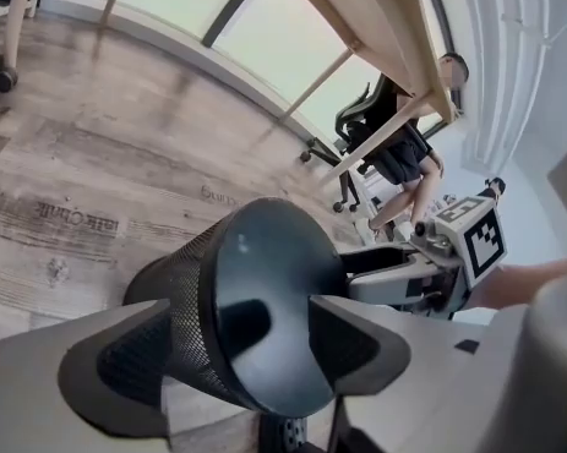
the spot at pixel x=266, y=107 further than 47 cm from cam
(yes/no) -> yes
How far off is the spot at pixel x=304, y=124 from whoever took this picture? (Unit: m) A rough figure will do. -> 1.38 m.
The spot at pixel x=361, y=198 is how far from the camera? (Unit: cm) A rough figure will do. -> Depth: 181 cm.
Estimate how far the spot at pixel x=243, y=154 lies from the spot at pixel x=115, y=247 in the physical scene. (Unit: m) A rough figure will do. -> Close to 0.55 m.
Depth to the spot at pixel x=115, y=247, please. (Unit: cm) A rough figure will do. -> 24 cm from the camera.
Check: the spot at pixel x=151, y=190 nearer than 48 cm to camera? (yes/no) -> yes
